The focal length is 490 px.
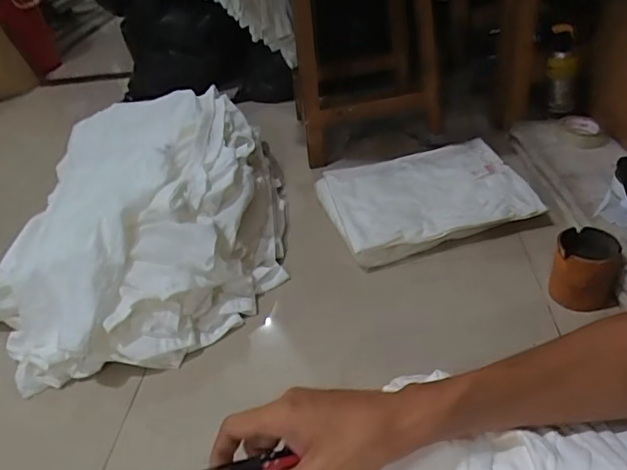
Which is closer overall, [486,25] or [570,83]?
[570,83]

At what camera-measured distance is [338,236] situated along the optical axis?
35.95 inches

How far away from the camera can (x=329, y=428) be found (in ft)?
1.041

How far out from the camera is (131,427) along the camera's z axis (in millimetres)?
654

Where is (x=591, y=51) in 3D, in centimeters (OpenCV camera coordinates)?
(63.4, -42.1, 107.5)

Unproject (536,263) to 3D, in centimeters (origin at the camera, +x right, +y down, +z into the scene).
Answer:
(36.9, 4.7, 78.7)

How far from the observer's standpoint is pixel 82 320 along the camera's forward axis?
2.273 feet

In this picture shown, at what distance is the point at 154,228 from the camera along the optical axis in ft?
2.472

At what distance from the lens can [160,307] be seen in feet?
2.368

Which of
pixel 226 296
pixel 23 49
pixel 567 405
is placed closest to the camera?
pixel 567 405

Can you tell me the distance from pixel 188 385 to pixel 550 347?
1.692 ft

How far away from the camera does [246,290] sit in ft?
2.649

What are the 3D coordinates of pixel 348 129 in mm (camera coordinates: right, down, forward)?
(86, -258, 1192)

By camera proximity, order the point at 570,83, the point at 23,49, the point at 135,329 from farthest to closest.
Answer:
the point at 23,49, the point at 570,83, the point at 135,329

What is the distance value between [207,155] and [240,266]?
0.223 m

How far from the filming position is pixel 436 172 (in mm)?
969

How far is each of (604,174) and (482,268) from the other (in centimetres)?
29.1

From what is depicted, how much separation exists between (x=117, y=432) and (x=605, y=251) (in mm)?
702

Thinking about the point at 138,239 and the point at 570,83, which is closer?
the point at 138,239

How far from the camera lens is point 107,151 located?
1.173m

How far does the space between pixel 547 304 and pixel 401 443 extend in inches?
19.74

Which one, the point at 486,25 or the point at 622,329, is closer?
the point at 622,329

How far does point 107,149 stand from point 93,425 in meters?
0.707
